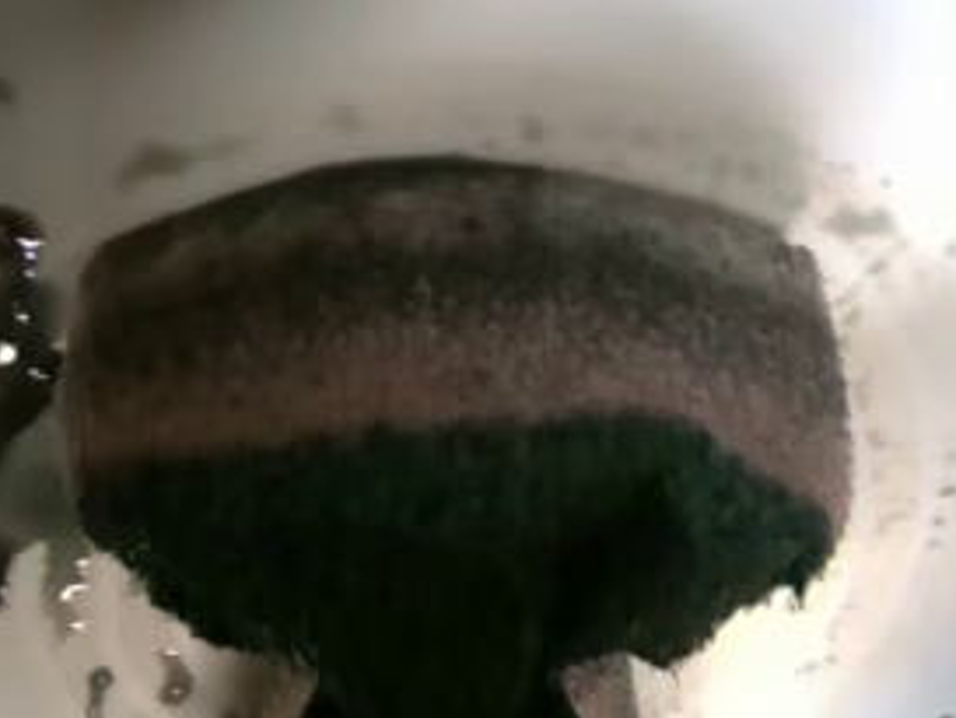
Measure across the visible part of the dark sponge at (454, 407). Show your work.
True span ≈ 3.9 cm
Endpoints: (406, 163), (515, 709)
Span in pixels = √((515 - 406)² + (709 - 163)²) = 557 px
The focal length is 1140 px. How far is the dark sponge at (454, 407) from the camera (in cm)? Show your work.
Distance from the camera = focal length × true span / span in pixels = 1140 × 3.9 / 557 = 8.0 cm
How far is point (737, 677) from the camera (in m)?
0.126
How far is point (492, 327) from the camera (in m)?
0.077
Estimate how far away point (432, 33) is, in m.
0.079
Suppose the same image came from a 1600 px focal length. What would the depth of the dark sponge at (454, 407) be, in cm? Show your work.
Distance from the camera = focal length × true span / span in pixels = 1600 × 3.9 / 557 = 11.2 cm
